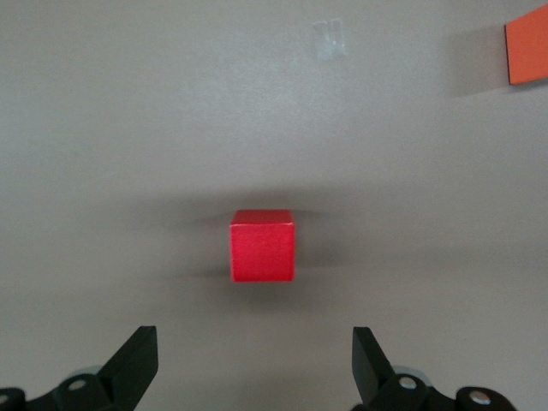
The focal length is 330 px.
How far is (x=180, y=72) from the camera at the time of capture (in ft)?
0.897

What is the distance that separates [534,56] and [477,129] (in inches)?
2.50

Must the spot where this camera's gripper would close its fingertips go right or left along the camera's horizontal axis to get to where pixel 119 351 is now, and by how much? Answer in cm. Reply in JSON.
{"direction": "left", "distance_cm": 4.9}

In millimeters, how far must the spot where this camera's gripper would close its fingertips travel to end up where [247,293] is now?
149

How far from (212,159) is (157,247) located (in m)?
0.095

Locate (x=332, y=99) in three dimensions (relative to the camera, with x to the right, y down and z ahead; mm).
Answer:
(47, -93, 281)

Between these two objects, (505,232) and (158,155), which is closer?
(158,155)

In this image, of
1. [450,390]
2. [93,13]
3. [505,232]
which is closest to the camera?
[93,13]

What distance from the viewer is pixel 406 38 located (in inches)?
10.74

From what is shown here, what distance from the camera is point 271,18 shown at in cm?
26.7

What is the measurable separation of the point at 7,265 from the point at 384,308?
0.353 m

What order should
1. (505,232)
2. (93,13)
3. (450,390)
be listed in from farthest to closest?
(450,390) → (505,232) → (93,13)

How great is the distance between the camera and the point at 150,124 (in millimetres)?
281

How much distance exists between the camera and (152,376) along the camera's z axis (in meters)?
0.146

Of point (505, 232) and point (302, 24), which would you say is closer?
point (302, 24)

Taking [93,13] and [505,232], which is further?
[505,232]

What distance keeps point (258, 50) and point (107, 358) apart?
1.042ft

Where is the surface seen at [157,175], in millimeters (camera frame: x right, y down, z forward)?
(-104, -29, 289)

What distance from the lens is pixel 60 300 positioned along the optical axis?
30.8 cm

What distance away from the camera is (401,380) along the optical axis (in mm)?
106

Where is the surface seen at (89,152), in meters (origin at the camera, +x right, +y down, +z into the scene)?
(-0.161, -0.049, 0.284)

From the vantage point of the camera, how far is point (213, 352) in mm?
322

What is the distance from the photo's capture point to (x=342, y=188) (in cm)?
29.5

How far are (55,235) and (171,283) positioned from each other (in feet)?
0.369

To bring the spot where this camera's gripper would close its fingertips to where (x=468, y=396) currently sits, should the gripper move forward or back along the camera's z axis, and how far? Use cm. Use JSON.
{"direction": "back", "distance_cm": 6.7}

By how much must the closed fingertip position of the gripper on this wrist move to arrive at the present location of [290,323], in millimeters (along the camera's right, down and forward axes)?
(24, 47, 154)

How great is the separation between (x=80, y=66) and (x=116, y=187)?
0.337 feet
